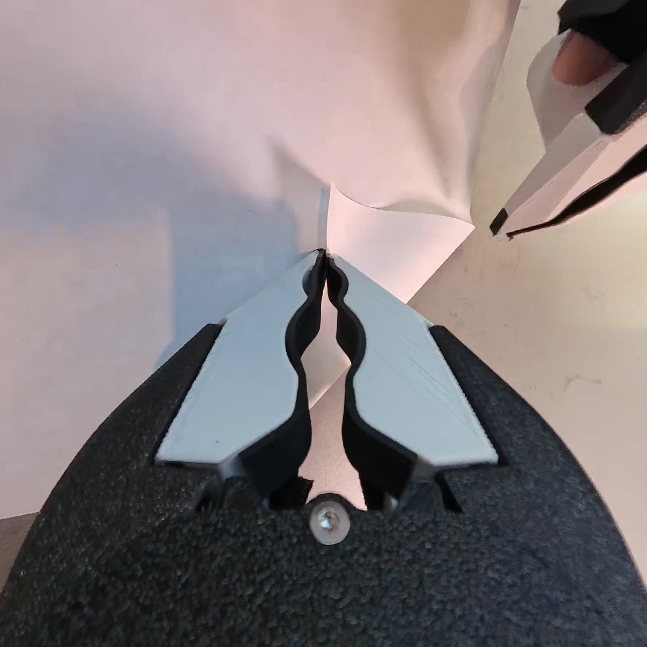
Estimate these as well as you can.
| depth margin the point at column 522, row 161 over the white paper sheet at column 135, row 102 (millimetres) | 85 |
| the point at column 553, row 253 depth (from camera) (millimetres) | 220 |
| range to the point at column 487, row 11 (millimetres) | 192 |
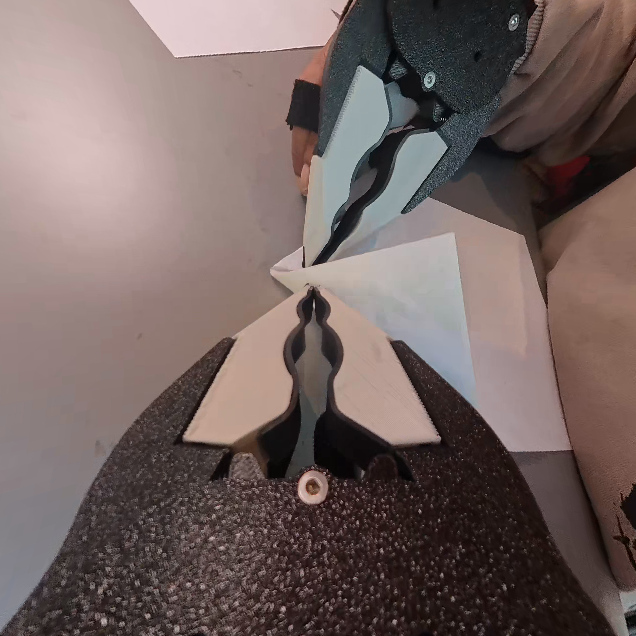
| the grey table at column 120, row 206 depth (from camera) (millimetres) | 148 |
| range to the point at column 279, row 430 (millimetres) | 68 |
